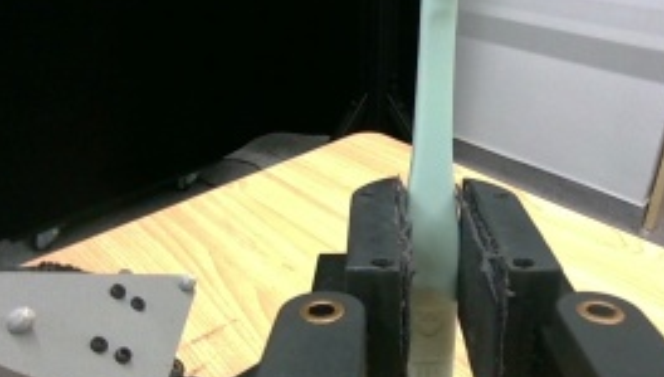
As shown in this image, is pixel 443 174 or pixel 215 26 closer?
pixel 443 174

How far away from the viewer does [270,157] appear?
5.931ft

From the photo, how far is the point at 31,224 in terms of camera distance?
1.33 meters

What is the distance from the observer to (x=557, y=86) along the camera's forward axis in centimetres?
147.9

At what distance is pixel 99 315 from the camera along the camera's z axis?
154 mm

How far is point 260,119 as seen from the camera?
1621 millimetres

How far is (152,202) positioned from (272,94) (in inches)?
18.24

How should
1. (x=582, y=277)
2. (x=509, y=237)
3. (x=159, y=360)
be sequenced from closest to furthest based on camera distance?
1. (x=509, y=237)
2. (x=159, y=360)
3. (x=582, y=277)

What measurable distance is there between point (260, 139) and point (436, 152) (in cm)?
169.9

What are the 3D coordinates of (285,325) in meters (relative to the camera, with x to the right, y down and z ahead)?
(-0.006, 0.017, 0.068)

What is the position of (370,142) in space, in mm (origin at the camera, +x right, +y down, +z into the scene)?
(41, -47, 558)

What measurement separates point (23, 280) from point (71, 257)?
0.28m

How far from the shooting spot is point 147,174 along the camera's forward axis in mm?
1475

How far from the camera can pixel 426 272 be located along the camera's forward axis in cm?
9.6

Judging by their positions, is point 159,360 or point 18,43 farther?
point 18,43

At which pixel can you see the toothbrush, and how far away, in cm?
[433, 116], 9.5 cm

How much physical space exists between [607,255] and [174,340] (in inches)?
12.67

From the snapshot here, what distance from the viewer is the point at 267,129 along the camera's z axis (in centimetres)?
166.2
